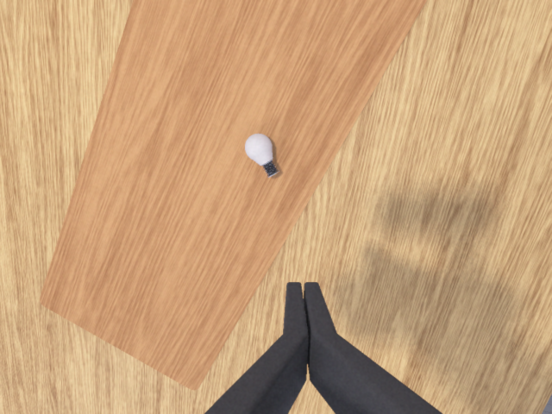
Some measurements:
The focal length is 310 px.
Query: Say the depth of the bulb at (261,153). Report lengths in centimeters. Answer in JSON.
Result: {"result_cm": 29.4}
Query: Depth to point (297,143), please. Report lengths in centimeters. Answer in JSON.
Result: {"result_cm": 31.1}
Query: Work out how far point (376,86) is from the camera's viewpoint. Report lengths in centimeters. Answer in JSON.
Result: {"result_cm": 28.9}
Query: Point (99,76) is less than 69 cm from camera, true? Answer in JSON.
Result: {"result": true}
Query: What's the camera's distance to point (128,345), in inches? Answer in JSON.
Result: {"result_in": 16.3}
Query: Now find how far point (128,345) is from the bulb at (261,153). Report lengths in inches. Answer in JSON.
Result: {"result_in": 12.6}
